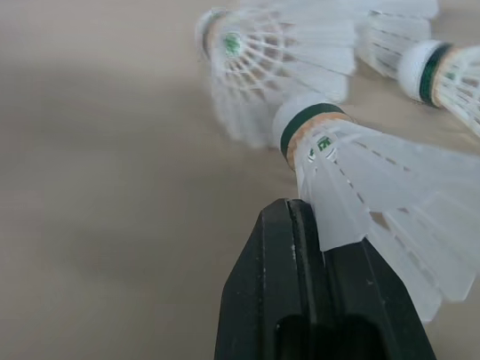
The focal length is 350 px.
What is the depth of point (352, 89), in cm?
16.4
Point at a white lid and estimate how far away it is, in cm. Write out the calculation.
Location: (413, 60)
Opposite edges: (405, 92), (424, 40)
Size in pixels = √((424 − 405)² + (92 − 40)²) = 55 px
Actual size ≈ 2.3 cm
Distance from the camera = focal length × actual size / size in pixels = 350 × 2.3 / 55 = 14.6 cm
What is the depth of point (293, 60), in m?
0.154
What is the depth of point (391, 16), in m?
0.167
